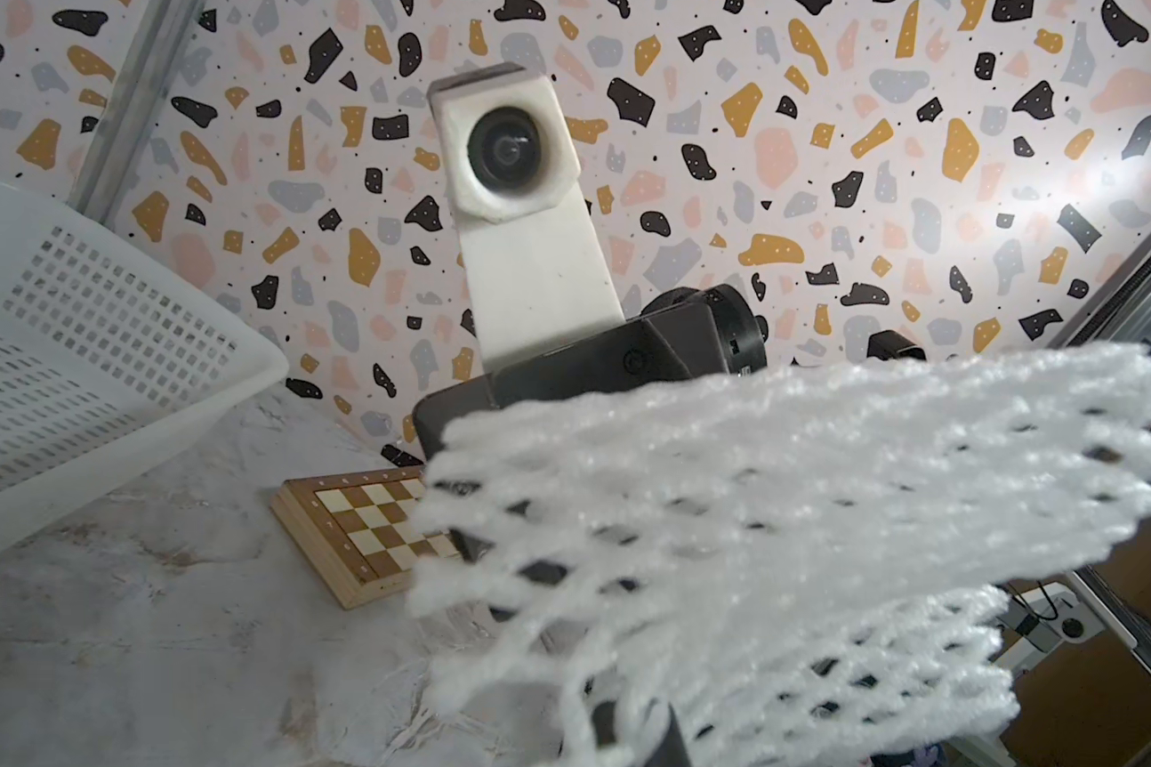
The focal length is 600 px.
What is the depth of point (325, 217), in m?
0.702
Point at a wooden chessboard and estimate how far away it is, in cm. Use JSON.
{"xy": [342, 515], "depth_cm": 53.2}
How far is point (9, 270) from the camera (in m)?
0.488
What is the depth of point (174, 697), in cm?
36.5
